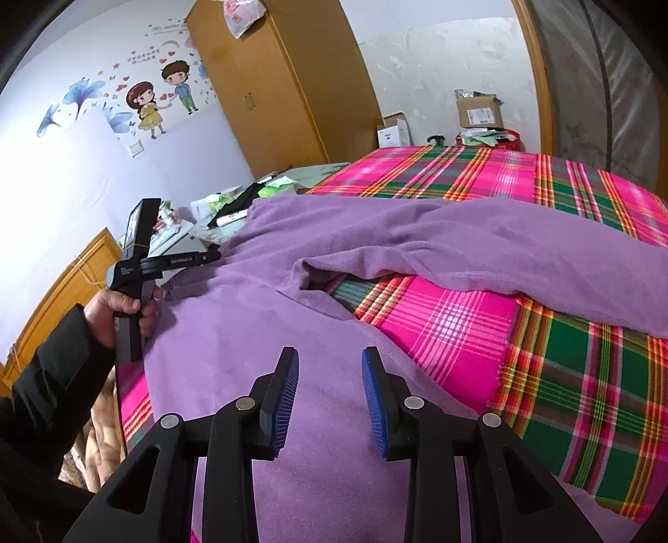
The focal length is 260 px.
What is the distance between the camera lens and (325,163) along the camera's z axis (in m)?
1.20

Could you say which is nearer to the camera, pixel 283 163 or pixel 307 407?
pixel 307 407

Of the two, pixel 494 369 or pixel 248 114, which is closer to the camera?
pixel 494 369

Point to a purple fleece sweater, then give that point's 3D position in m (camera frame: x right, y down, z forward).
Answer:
(259, 318), at (-0.071, 0.030, 0.240)

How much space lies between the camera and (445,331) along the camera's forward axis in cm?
18.0

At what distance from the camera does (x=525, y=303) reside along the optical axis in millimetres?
167

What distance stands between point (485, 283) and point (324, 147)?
1190mm

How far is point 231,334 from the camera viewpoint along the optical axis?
236mm

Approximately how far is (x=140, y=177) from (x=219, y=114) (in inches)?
27.66

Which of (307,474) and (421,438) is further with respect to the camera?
(307,474)

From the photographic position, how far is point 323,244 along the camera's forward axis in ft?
0.89

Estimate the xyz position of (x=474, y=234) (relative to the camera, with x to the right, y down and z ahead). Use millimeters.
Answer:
(135, -50, 217)

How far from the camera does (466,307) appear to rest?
0.19m

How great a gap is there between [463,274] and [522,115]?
4.148 feet

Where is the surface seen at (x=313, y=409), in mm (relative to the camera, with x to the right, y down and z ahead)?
(-13, 84, 162)

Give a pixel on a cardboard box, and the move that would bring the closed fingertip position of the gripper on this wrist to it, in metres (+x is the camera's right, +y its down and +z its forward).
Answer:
(478, 111), offset (0.669, -0.842, 0.713)

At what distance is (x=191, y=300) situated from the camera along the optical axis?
30.8cm

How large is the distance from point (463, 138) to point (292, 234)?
1.05m

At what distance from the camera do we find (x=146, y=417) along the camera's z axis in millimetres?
198
